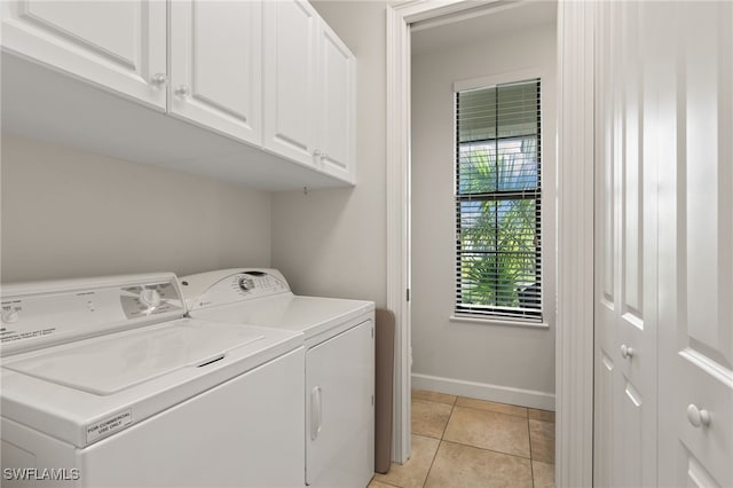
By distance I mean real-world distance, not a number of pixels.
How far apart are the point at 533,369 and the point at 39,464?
8.91ft

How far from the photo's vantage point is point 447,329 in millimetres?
2830

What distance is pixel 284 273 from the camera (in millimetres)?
2156

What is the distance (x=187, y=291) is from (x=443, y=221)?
2.01m

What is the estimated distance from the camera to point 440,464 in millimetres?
1888

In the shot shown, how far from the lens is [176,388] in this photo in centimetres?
70

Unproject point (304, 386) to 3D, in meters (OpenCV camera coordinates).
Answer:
(-0.20, 0.46, 1.13)

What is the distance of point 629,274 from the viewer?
1.02 metres

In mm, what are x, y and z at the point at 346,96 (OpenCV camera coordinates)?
(-108, -795, 1887)

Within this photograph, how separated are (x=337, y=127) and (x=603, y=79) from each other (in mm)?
1159

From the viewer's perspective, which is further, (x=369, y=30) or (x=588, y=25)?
(x=369, y=30)

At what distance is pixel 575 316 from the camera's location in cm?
158

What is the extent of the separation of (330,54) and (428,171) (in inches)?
54.7

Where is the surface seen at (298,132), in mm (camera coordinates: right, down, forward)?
(-289, -474, 1483)

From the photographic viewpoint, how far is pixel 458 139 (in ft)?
9.29

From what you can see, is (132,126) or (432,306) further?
(432,306)

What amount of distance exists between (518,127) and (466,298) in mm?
1374

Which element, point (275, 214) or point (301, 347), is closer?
point (301, 347)

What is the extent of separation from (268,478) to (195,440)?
0.32 m

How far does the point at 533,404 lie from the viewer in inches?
100

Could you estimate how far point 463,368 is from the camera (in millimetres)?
2768

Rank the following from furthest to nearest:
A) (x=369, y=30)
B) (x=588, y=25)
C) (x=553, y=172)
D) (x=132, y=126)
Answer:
(x=553, y=172), (x=369, y=30), (x=588, y=25), (x=132, y=126)

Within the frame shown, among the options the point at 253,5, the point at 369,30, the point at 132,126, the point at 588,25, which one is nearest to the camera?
the point at 132,126
